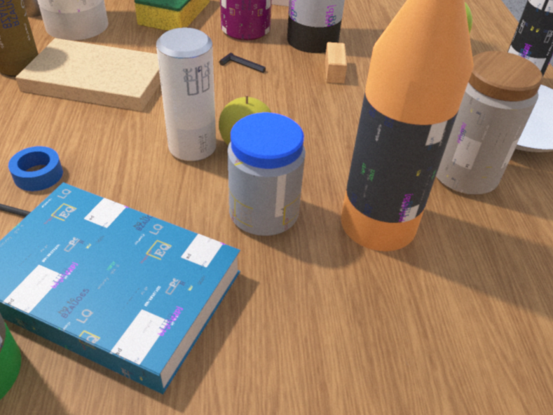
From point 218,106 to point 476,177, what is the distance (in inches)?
12.37

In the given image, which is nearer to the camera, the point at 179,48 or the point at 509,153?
the point at 179,48

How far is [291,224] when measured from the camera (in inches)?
20.90

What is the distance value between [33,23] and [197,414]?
0.646 metres

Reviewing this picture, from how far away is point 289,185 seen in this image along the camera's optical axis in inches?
19.09

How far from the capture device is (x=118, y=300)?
434mm

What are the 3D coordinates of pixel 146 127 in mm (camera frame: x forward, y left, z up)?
(639, 151, 94)

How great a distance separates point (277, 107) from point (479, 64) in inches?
9.92

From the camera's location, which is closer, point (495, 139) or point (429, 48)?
point (429, 48)

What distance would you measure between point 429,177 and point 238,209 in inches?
6.86

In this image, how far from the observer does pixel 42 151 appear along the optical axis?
57.2cm

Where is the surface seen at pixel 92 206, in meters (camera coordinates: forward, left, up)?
(0.504, 0.170, 0.001)

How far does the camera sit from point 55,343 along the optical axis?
1.437ft

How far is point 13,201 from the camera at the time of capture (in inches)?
21.50

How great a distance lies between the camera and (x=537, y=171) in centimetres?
61.7

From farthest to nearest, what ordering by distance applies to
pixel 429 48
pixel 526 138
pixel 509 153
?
pixel 526 138
pixel 509 153
pixel 429 48

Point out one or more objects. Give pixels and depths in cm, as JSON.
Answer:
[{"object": "hex key", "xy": [242, 62], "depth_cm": 73.9}, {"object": "jar", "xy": [265, 173], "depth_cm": 46.8}, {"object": "can", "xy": [188, 92], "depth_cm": 53.3}]

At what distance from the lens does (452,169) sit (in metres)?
0.568
